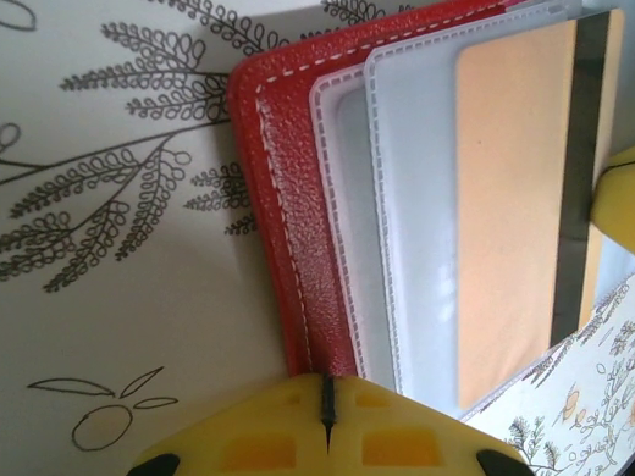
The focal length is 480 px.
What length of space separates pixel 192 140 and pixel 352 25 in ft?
0.106

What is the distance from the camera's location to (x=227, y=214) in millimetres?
73

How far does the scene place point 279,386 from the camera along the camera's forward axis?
8.4cm

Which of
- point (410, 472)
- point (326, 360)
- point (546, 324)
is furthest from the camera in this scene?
point (546, 324)

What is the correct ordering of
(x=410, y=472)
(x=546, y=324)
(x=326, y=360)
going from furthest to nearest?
(x=546, y=324) > (x=326, y=360) > (x=410, y=472)

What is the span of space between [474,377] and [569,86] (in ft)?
0.239

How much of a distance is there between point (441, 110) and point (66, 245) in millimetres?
63

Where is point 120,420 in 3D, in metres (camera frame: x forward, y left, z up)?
(0.075, 0.031, -0.028)

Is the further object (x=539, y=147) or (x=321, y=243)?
(x=539, y=147)

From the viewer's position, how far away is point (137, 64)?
0.059 m

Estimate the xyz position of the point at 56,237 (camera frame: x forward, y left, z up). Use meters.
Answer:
(0.060, 0.033, 0.000)

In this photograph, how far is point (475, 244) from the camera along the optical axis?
0.101 metres

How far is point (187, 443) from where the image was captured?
0.067m

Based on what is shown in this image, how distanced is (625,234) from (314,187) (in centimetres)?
8.8

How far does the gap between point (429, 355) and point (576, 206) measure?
0.056 meters

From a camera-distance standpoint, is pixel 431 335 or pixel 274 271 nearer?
pixel 274 271

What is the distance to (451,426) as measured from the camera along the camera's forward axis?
2.73 inches

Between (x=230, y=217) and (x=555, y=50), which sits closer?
(x=230, y=217)

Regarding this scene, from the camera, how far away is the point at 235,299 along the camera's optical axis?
0.080 meters

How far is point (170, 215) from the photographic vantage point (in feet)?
0.224

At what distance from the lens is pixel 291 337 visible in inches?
3.27

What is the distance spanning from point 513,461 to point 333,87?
0.183 feet

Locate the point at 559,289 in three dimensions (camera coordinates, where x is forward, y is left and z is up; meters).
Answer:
(0.130, -0.067, -0.014)
